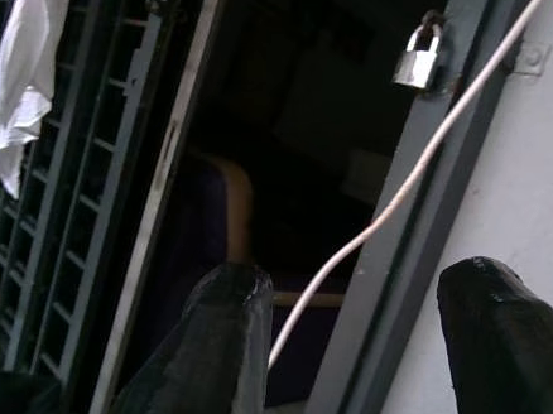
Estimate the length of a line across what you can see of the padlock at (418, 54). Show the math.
Physical size ≈ 3.8 cm
Edge pixels: (406, 50), (436, 60)
Apparent size = √((436 − 406)² + (60 − 50)²) = 32 px
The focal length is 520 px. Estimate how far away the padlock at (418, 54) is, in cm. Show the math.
Distance from the camera = focal length × physical size ÷ apparent size = 520 × 3.8 ÷ 32 = 61.8 cm
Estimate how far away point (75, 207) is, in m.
1.19
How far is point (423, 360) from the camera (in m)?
0.68
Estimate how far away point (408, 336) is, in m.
0.69
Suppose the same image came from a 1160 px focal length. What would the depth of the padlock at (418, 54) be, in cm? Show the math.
Distance from the camera = focal length × physical size ÷ apparent size = 1160 × 3.8 ÷ 32 = 137.8 cm
